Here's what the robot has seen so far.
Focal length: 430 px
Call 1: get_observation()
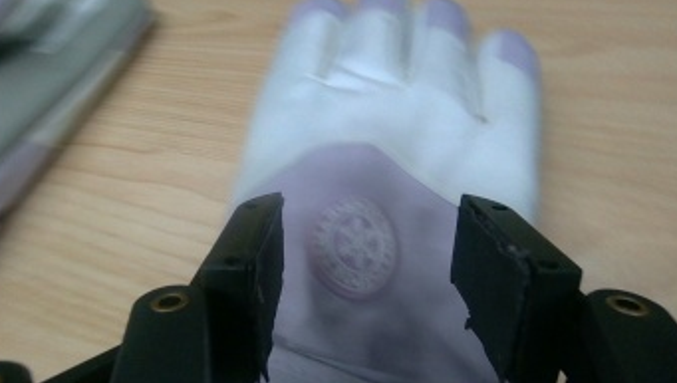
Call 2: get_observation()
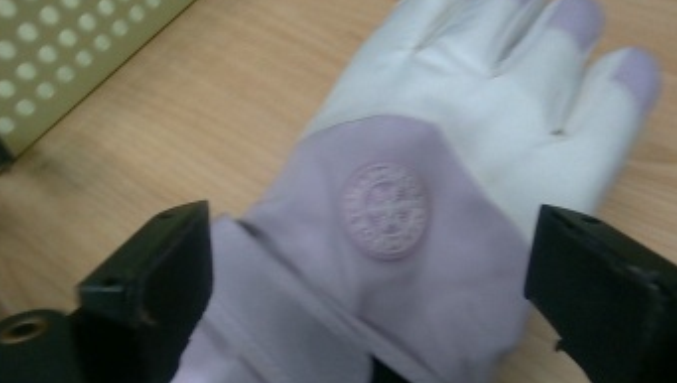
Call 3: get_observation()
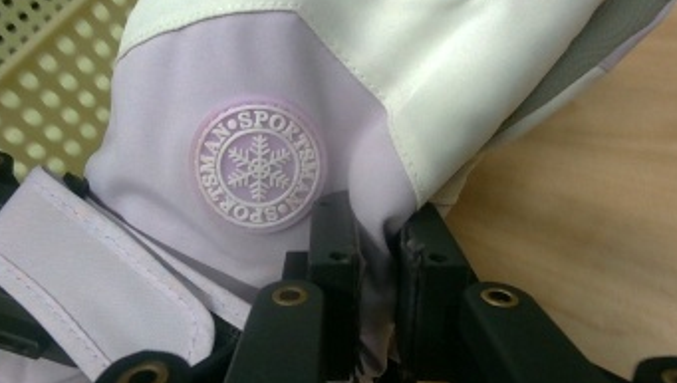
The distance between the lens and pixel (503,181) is one hundred ninety-five millimetres.
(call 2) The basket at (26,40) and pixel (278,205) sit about one hundred ninety-three millimetres from each other.
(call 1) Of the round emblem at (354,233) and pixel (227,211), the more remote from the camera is pixel (227,211).
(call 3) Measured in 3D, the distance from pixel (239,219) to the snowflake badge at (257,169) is twelve millimetres.
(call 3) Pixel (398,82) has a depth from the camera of eighty-nine millimetres.
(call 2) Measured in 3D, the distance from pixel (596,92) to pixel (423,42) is sixty-two millimetres.
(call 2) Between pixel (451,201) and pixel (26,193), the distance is two hundred thirty-seven millimetres.
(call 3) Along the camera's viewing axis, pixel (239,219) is ninety-three millimetres out.
